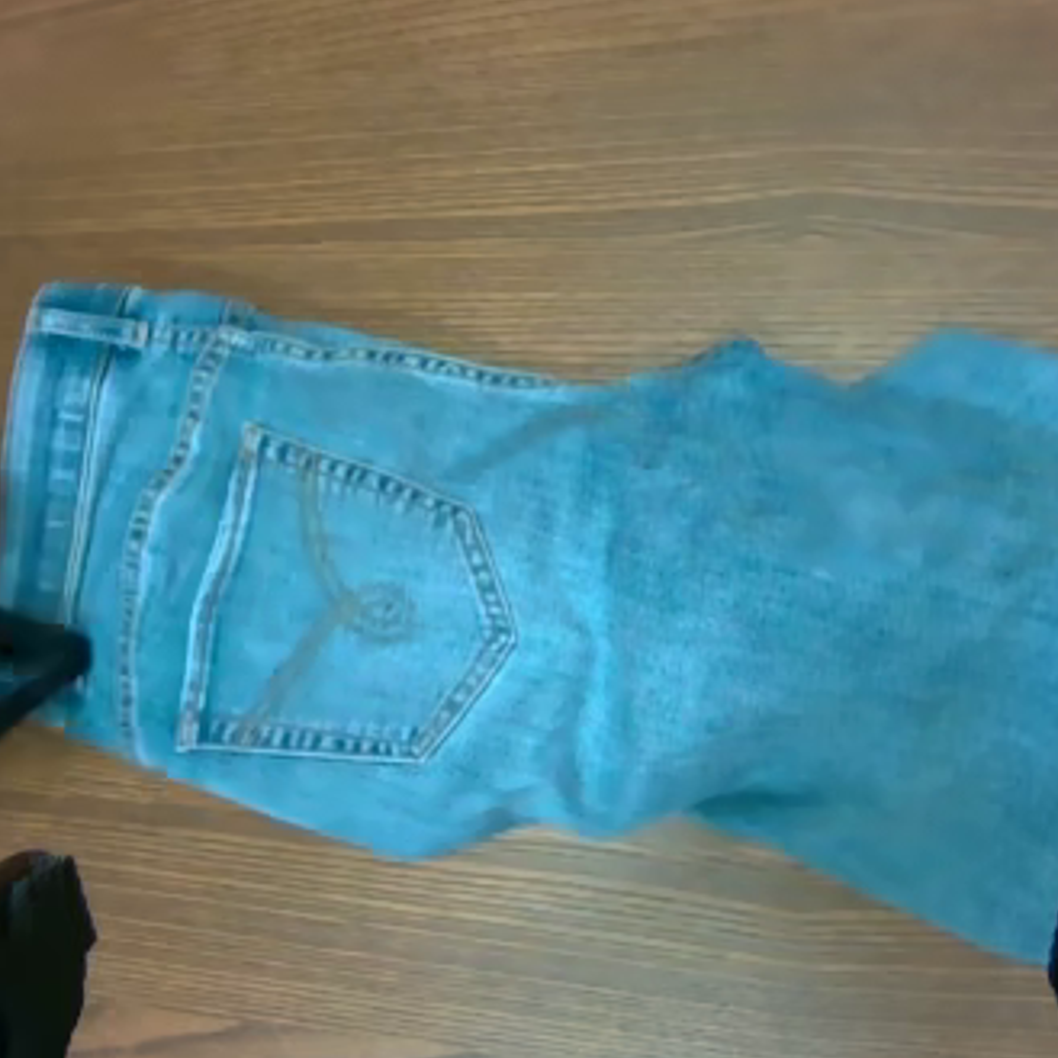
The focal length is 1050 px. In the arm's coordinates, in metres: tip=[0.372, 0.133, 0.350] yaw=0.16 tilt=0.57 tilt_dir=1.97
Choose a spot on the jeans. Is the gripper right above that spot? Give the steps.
Jeans: pixel (982, 615)
Going straight down, the gripper lands at: (698, 719)
Gap right in the image: about 0.111 m
Gap up in the image: about 0.042 m
Image right, in the arm's axes = (cos(yaw), sin(yaw)) = (cos(0.16), sin(0.16)) = (0.987, 0.159)
Image up, in the arm's axes = (-sin(yaw), cos(yaw)) = (-0.159, 0.987)
Move = gap right * image right + gap up * image up = 0.111 * (0.987, 0.159) + 0.042 * (-0.159, 0.987) = (0.103, 0.059) m
Goal = tip + move = (0.372, 0.133) + (0.103, 0.059) = (0.475, 0.192) m
Length of the move = sqrt(0.103^2 + 0.059^2) = 0.119 m
Lined up (within 0.02 m)? 0.119 >= 0.02, so no
